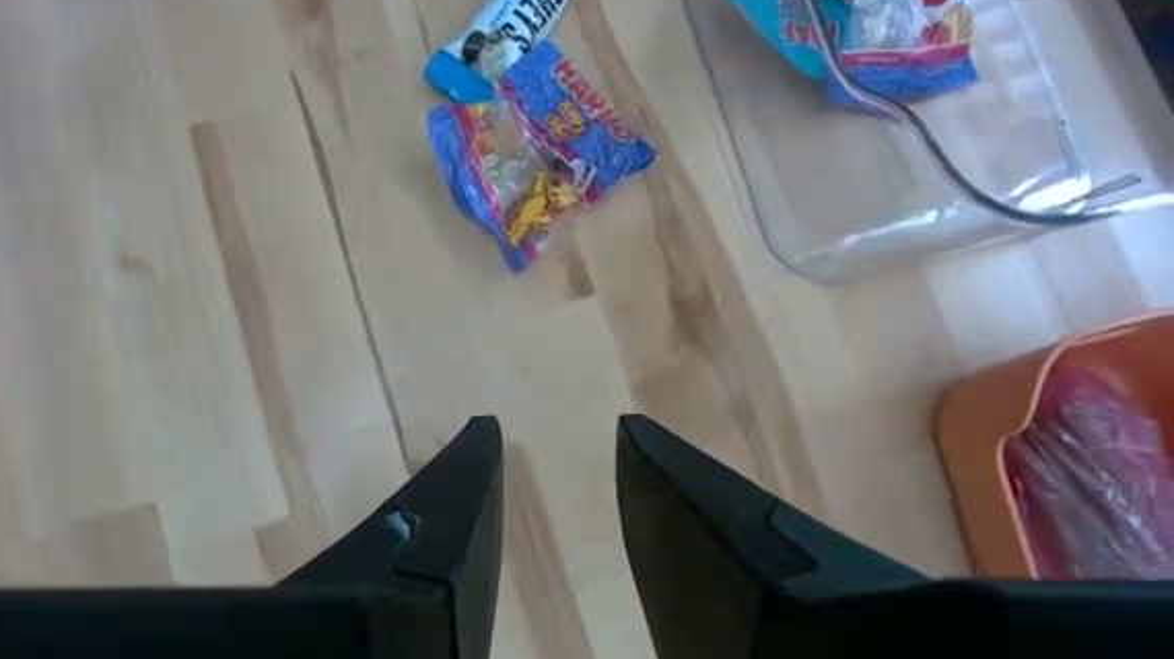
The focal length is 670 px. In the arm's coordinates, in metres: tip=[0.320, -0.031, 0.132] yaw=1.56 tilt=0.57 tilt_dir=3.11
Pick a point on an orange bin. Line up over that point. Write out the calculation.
Orange bin: at (1121, 353)
Spot straight below the gripper: (536, 466)
Offset right in the picture ≈ 0.211 m
Offset up in the picture ≈ 0.039 m
Picture right, in the arm's axes = (cos(yaw), sin(yaw)) = (cos(1.56), sin(1.56)) = (0.011, 1.000)
Picture up, in the arm's axes = (-sin(yaw), cos(yaw)) = (-1.000, 0.011)
Move = offset right * picture right + offset up * picture up = 0.211 * (0.011, 1.000) + 0.039 * (-1.000, 0.011) = (-0.037, 0.211) m
New position = tip + move = (0.320, -0.031) + (-0.037, 0.211) = (0.283, 0.180) m
Distance to move = sqrt((-0.037)^2 + 0.211^2) = 0.214 m
Already lined up (within 0.02 m)? 0.214 >= 0.02, so no
